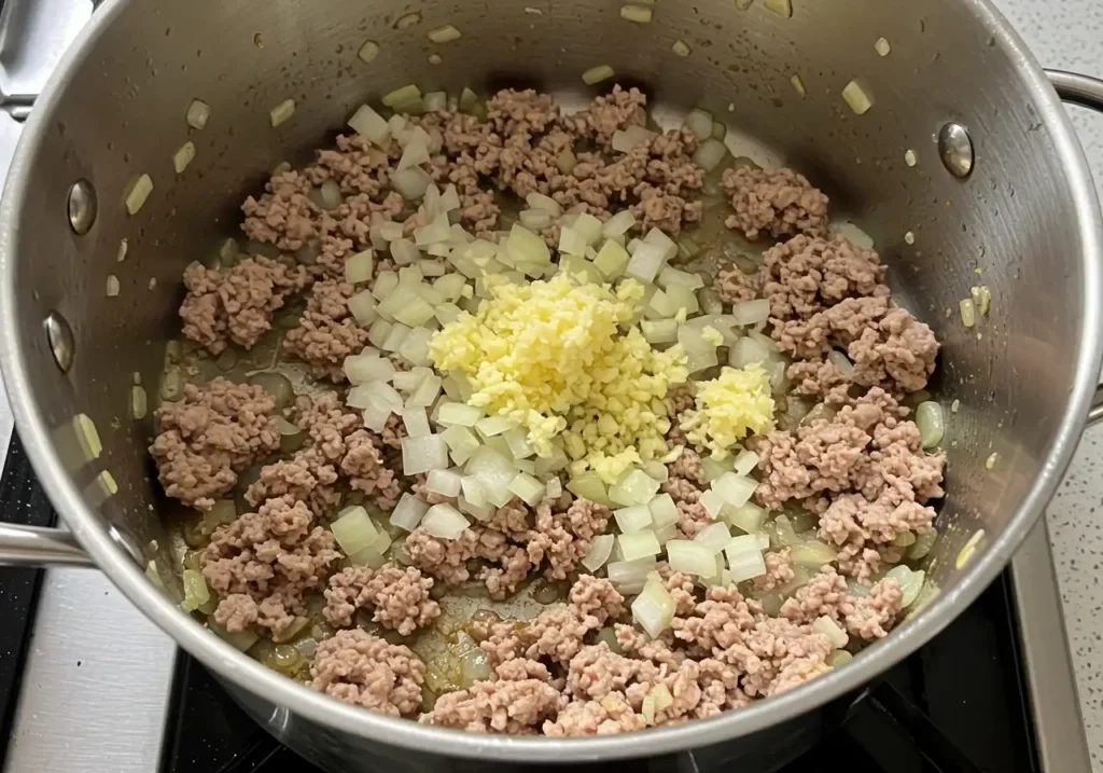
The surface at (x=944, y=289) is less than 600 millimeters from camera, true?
Yes

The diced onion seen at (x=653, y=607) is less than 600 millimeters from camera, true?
Yes

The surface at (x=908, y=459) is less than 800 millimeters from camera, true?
Yes

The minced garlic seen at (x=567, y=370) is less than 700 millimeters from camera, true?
Yes

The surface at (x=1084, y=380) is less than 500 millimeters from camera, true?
Yes

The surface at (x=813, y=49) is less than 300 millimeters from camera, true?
No

